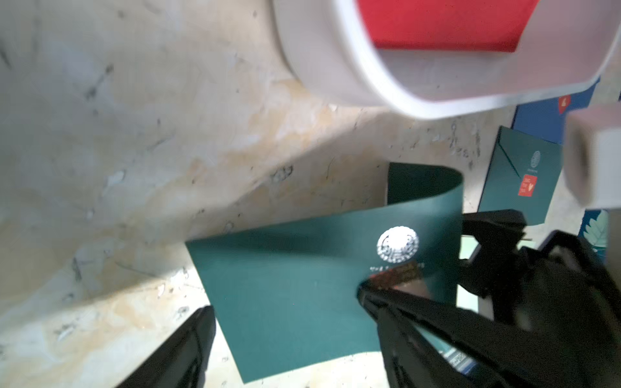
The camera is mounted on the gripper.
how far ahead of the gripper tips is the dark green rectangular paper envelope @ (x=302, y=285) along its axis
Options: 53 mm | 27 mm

27 mm

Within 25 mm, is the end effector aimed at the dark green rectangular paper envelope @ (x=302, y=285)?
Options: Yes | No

Yes

